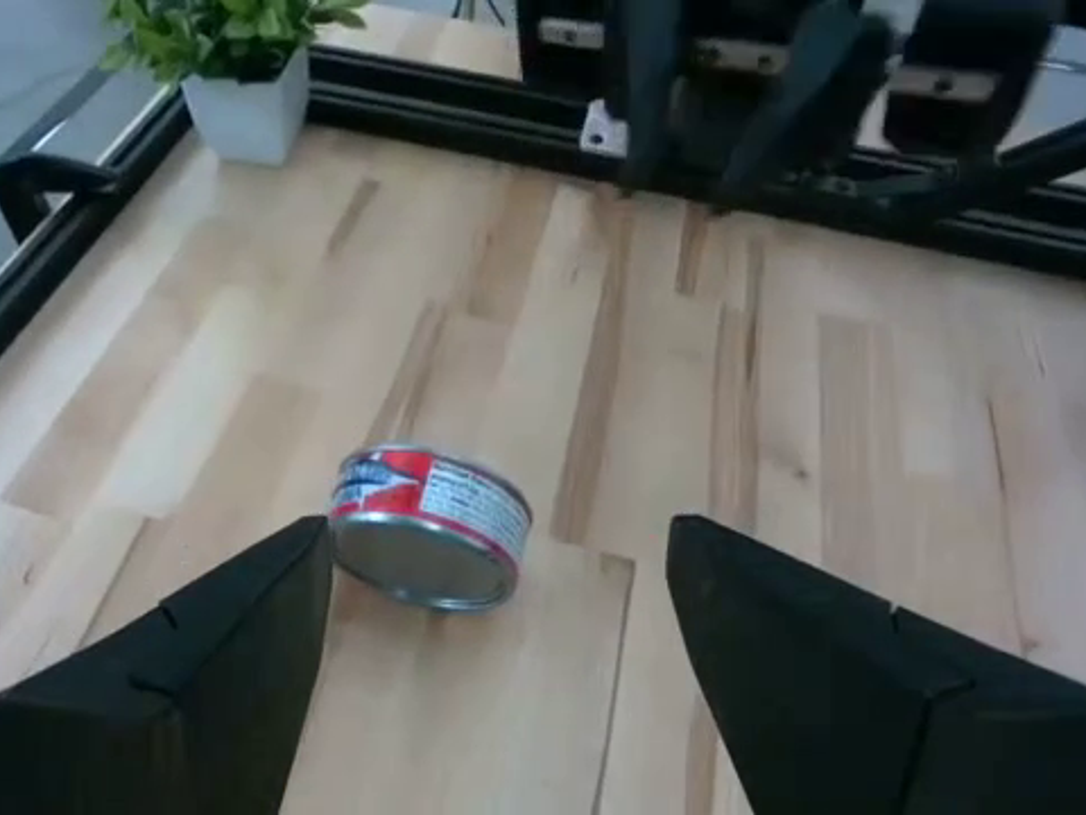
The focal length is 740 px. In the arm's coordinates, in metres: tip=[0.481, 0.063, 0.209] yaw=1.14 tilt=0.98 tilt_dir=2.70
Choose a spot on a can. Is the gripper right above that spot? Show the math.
Can: at (431, 528)
Where the gripper would land: (451, 796)
Gap right in the image ≈ -0.010 m
Gap up in the image ≈ 0.077 m
Image right, in the arm's axes = (cos(yaw), sin(yaw)) = (cos(1.14), sin(1.14)) = (0.418, 0.909)
Image up, in the arm's axes = (-sin(yaw), cos(yaw)) = (-0.909, 0.418)
Move = gap right × image right + gap up × image up = -0.010 × (0.418, 0.909) + 0.077 × (-0.909, 0.418) = (-0.074, 0.023) m
Goal = tip + move = (0.481, 0.063) + (-0.074, 0.023) = (0.407, 0.086) m
Length of the move = √((-0.074)² + 0.023²) = 0.077 m
Lined up (within 0.02 m)? 0.077 ≥ 0.02, so no
